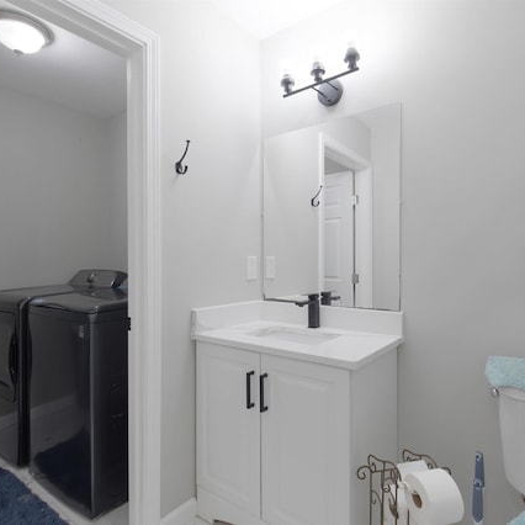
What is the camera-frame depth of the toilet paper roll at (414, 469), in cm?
125.1
